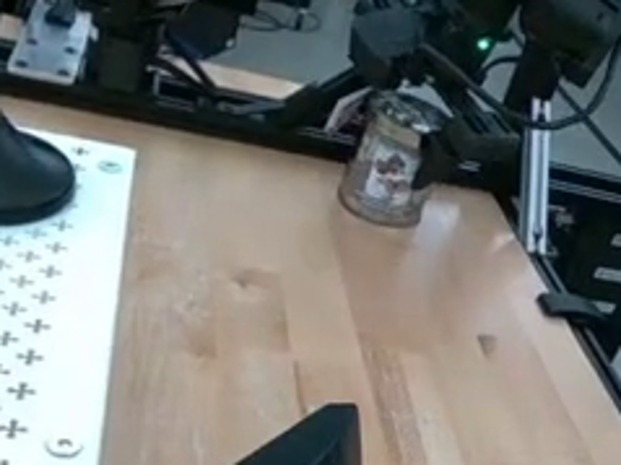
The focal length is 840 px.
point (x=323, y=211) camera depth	714 millimeters
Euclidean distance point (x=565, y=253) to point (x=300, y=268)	387 millimeters
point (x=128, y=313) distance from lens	534 millimeters
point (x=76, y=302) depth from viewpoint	306 millimeters
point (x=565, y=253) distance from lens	891 millimeters
